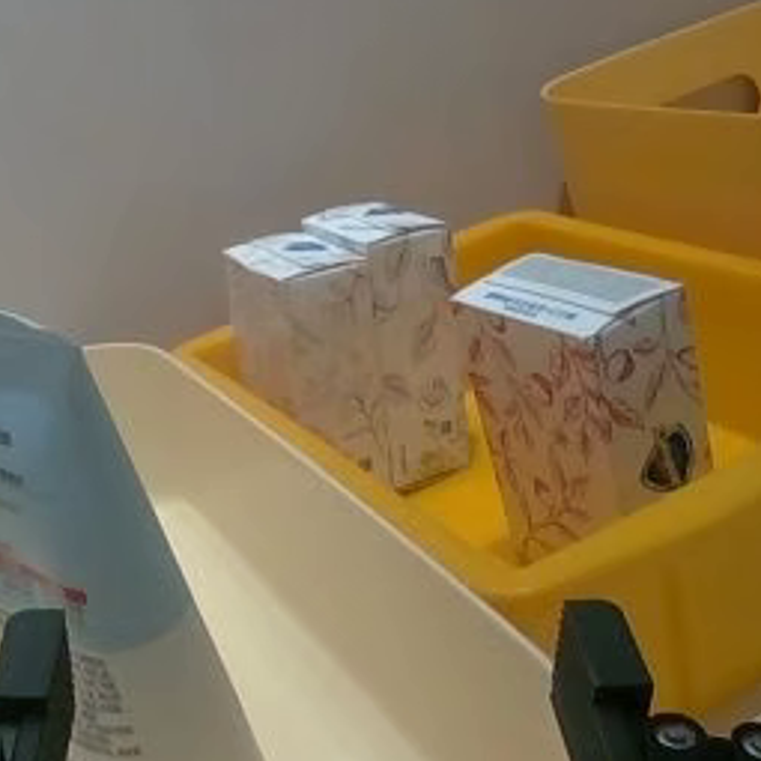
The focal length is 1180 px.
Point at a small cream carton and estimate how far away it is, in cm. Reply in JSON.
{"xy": [580, 347], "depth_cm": 31.0}
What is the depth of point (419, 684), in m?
0.30
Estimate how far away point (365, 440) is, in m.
0.44
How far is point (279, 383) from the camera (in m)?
0.43
